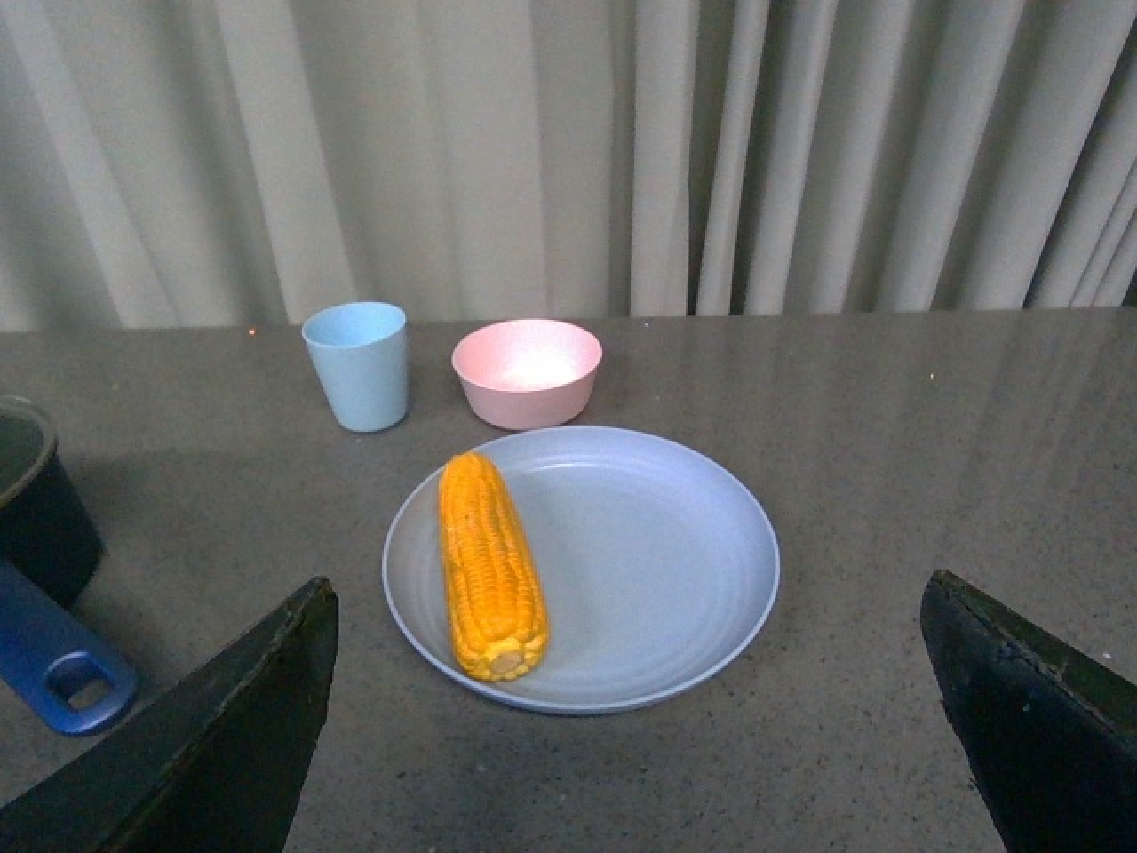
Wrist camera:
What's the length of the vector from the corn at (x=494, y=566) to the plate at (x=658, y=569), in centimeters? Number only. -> 10.5
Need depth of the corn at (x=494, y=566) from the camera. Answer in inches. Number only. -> 14.1
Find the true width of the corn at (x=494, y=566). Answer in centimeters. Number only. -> 4.7
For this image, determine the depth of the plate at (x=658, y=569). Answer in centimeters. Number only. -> 41.1
